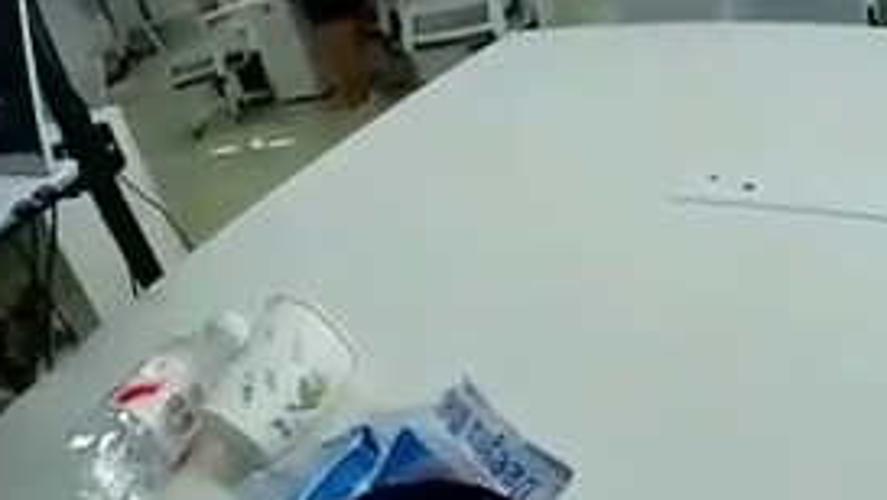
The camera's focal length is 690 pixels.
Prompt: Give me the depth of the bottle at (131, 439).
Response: Approx. 382 mm

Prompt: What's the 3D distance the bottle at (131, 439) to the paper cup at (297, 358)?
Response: Approx. 115 mm

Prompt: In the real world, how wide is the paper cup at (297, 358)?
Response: Approx. 52 mm

